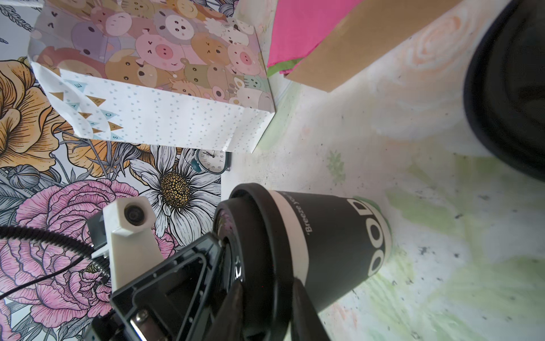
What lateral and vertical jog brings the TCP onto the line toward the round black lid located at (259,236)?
0.2 inches left, then 0.7 inches up.

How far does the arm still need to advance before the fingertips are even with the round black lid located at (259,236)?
0.5 inches.

